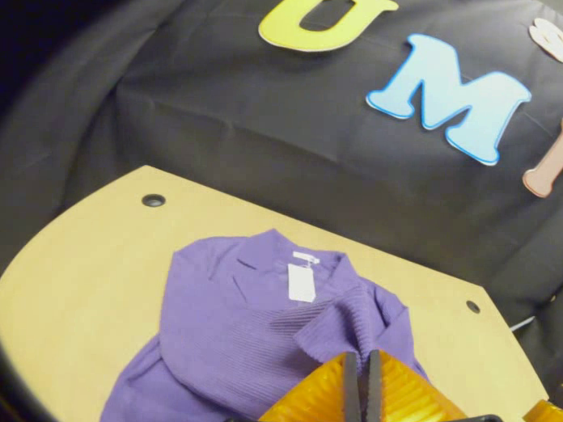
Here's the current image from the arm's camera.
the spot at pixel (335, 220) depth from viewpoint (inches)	28.5
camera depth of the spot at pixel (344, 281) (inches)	19.0
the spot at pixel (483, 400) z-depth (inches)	9.3
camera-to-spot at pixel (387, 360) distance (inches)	4.1
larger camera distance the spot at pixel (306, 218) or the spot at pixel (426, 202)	spot at pixel (306, 218)
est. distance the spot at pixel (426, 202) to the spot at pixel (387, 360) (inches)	25.2
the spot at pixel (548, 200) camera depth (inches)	19.1
